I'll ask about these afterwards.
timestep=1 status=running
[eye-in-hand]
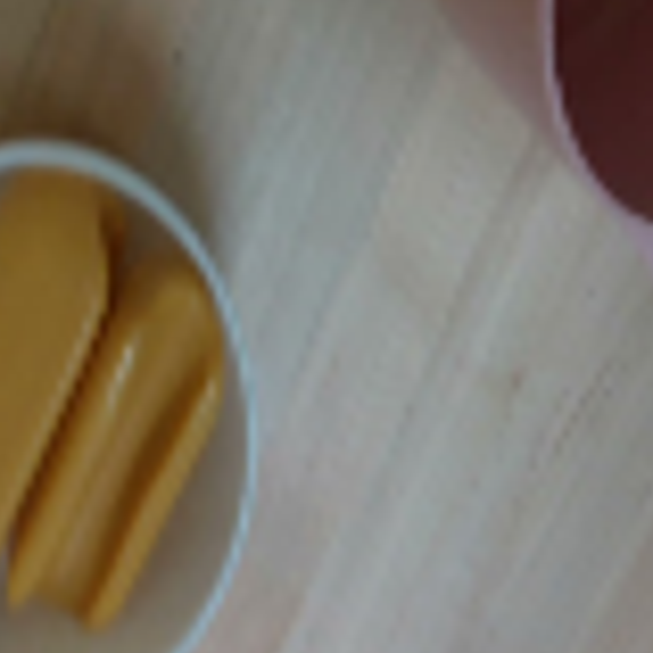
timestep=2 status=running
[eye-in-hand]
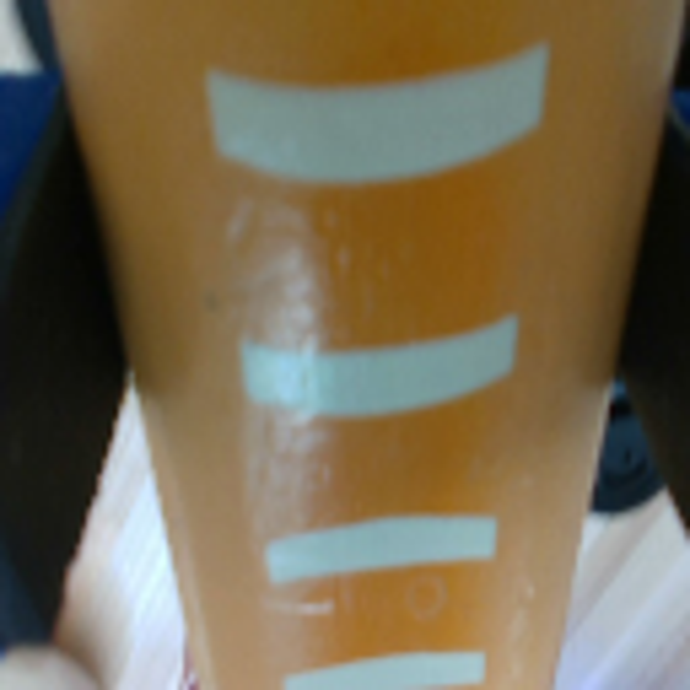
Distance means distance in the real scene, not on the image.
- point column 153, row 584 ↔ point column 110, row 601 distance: 29mm
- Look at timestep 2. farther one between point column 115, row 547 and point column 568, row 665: point column 568, row 665
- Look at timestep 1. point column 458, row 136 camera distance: 305mm
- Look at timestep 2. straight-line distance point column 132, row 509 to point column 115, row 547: 24mm
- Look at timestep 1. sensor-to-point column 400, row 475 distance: 336mm
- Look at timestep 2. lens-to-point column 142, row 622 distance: 443mm
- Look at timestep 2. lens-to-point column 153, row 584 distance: 433mm
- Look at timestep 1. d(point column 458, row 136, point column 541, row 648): 146mm
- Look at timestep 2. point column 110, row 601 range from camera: 434mm
